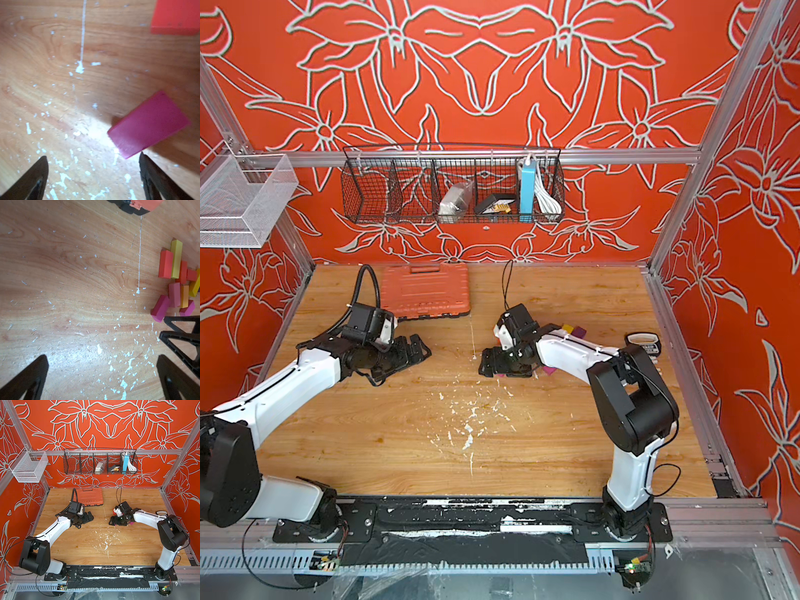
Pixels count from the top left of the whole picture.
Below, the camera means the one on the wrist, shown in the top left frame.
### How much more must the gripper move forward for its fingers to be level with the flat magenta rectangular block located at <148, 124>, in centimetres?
1.4 cm

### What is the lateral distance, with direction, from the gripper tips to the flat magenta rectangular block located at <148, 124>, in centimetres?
right 4.6 cm

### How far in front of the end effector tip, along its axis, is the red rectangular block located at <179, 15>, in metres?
0.028 m

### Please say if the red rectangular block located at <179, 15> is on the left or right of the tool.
right

